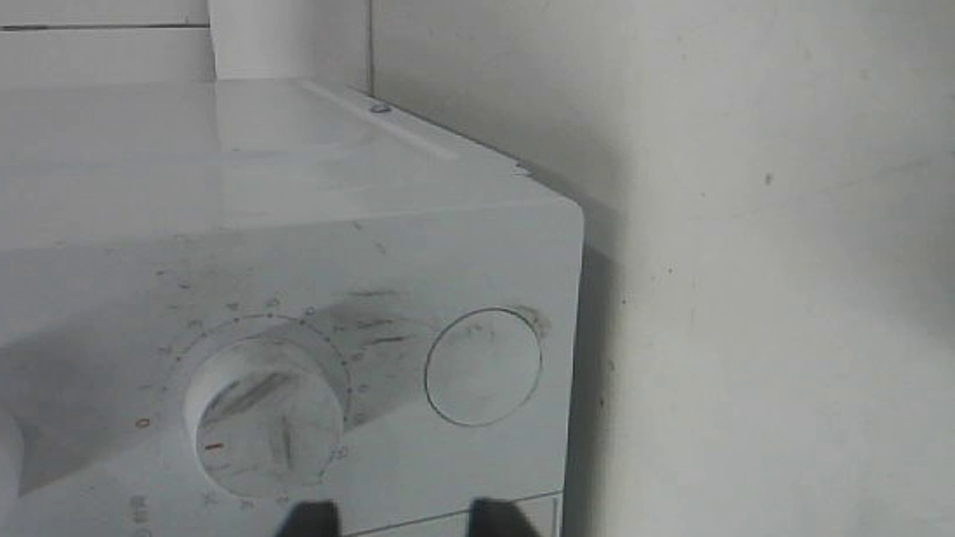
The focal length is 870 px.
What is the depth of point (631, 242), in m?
0.25
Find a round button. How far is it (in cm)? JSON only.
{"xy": [487, 357], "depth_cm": 24.1}
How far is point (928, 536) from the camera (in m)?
0.17
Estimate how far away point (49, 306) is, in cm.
19.7
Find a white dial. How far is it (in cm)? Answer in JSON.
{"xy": [263, 409], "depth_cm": 20.6}
